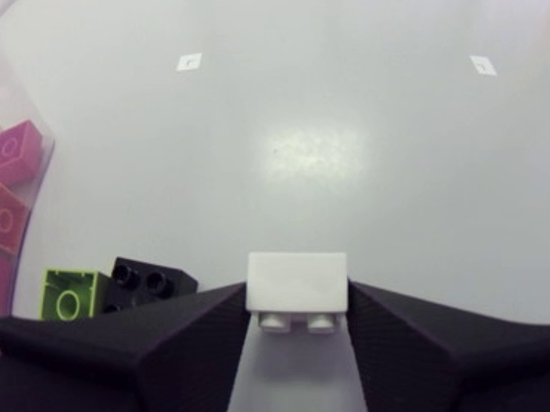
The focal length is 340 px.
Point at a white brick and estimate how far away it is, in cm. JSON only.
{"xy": [298, 276], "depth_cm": 9.9}
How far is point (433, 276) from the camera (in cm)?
13.1
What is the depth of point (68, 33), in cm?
24.8
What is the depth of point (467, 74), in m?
0.18
